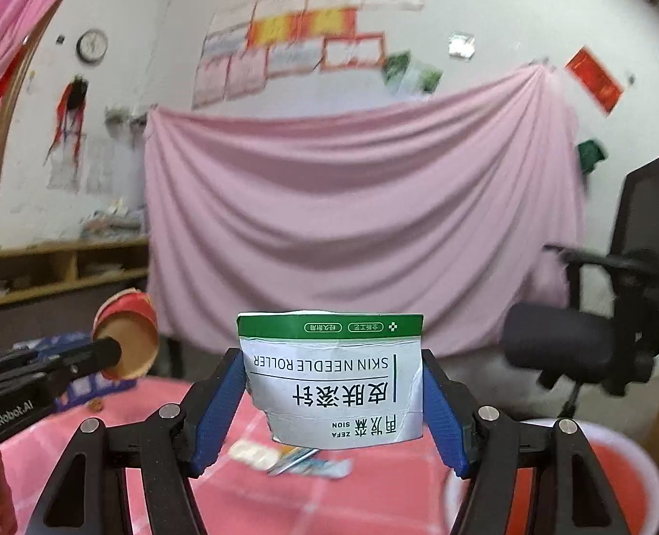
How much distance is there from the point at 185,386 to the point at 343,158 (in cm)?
89.6

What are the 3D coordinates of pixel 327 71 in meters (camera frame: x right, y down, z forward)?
(-0.007, -0.827, 1.046)

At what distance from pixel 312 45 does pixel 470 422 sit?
4.672ft

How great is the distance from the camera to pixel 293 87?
1.08 meters

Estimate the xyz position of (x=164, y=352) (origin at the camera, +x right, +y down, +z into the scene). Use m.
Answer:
(-0.839, 0.429, 1.289)

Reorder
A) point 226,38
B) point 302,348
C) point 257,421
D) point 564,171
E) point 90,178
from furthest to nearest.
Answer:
point 226,38
point 90,178
point 564,171
point 257,421
point 302,348

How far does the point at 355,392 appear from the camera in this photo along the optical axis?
97 millimetres

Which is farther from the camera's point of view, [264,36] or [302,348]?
[264,36]

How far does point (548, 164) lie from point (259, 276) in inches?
47.47

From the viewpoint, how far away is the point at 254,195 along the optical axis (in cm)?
108.7

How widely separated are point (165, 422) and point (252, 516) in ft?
0.59

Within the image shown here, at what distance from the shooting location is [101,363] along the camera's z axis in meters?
0.13

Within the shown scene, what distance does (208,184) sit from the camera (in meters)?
1.10

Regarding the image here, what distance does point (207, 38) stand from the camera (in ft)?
3.72

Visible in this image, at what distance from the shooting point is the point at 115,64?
38.86 inches

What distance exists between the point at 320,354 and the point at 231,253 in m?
1.07

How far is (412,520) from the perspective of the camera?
161 millimetres

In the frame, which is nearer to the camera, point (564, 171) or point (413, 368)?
point (413, 368)

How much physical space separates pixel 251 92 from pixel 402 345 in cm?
134.9

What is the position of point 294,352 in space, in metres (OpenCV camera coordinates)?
(-0.012, 0.029, 0.099)

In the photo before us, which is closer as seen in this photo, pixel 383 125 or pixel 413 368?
pixel 413 368

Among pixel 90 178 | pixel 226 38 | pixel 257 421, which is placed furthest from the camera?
pixel 226 38

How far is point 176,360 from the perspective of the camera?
1278 millimetres
